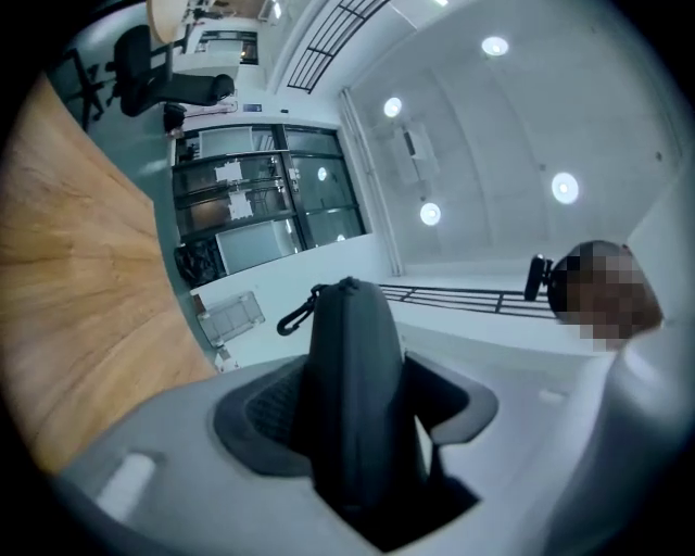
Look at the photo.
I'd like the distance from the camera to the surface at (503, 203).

2.51 m

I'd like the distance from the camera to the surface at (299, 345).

3.02 m

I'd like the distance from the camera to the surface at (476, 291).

2.14 m

